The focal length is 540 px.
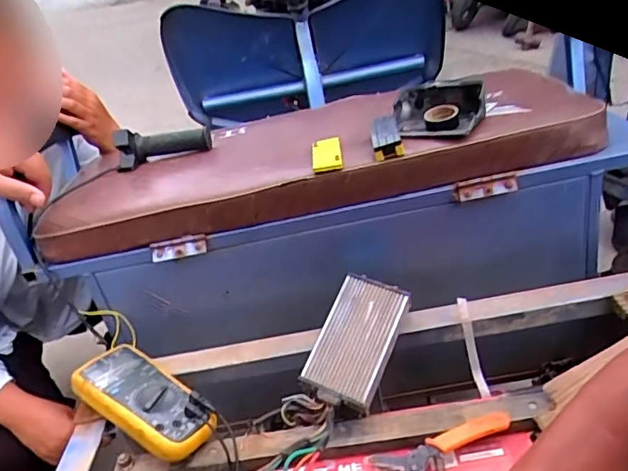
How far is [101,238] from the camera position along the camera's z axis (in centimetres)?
69.7

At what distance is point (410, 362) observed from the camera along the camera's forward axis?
2.777ft

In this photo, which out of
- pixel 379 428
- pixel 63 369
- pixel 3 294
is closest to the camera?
pixel 379 428

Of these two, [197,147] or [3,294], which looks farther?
[3,294]

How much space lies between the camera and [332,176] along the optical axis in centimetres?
67.5

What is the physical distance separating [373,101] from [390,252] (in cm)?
29.6

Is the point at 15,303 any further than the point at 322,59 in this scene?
No

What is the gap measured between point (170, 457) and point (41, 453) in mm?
371

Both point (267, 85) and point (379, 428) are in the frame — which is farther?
point (267, 85)

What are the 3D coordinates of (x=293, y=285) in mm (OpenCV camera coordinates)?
(-30, 71, 767)

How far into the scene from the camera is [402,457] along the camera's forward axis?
0.58 m

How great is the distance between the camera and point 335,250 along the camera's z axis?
0.73m

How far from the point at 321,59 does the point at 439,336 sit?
0.82 metres

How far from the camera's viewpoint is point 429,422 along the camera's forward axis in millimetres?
595

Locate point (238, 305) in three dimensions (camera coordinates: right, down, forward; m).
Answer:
(-0.108, 0.100, 0.773)

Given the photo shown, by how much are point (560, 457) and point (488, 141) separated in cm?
41.1

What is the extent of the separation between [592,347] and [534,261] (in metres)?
0.17

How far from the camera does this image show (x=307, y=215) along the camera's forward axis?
2.286ft

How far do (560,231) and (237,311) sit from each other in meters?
0.46

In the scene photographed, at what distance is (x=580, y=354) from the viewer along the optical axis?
80.9cm

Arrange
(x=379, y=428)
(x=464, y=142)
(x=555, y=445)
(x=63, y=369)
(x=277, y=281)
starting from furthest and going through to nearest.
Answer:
1. (x=63, y=369)
2. (x=277, y=281)
3. (x=464, y=142)
4. (x=379, y=428)
5. (x=555, y=445)

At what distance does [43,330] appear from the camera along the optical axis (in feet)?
3.64

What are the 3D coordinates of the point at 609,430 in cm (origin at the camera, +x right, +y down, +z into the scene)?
(18.6, 12.3, 33.9)
